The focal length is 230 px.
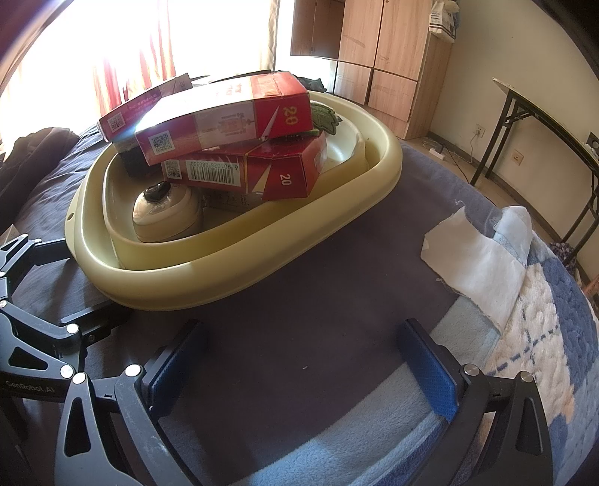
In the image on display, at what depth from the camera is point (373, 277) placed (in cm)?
12.6

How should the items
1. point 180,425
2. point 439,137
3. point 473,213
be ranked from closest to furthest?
point 180,425, point 473,213, point 439,137

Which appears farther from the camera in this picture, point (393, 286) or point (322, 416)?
point (393, 286)

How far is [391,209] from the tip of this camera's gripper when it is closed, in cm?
10.3

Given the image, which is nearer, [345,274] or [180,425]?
[180,425]

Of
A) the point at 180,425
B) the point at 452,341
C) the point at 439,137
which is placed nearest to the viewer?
the point at 180,425

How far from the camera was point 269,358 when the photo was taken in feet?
0.32

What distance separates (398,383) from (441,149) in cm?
162.3

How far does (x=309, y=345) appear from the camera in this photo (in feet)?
0.34

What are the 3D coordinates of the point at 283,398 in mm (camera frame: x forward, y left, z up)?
(87, 6, -61)

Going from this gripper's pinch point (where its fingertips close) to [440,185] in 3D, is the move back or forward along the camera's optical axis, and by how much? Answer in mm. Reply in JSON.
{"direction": "forward", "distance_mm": 48}

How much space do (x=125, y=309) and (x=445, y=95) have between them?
1926 millimetres

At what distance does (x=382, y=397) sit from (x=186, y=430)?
90 millimetres

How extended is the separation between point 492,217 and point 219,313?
240mm

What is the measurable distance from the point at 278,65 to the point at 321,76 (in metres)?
0.36

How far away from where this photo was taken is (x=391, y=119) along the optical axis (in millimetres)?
1234

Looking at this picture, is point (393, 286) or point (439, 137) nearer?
point (393, 286)

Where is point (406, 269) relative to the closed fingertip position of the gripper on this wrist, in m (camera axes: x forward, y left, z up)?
(0.000, -0.065, 0.029)

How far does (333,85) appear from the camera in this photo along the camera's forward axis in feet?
4.41

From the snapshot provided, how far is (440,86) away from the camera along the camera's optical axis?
1033 millimetres

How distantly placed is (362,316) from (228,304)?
6.9 centimetres

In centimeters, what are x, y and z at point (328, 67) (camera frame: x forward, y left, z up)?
(126.1, -22.4, 139.2)

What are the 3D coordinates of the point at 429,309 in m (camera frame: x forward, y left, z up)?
(0.113, -0.074, -0.029)

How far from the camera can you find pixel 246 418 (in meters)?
0.08

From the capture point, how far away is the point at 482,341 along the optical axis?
9.8 centimetres

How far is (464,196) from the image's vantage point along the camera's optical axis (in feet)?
0.57

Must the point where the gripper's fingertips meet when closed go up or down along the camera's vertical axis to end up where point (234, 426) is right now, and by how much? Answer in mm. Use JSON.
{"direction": "down", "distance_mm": 36}
